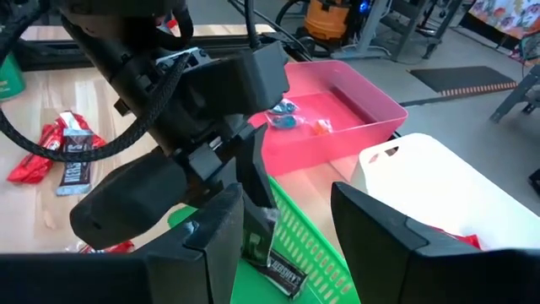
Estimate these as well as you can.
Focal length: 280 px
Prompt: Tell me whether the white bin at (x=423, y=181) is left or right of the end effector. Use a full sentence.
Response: From the hand's current position, the white bin at (x=423, y=181) is to the right.

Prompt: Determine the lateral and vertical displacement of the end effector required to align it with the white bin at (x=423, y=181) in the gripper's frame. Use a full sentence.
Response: The in-plane displacement from the gripper axis to the white bin at (x=423, y=181) amounts to 204 mm to the right and 118 mm down.

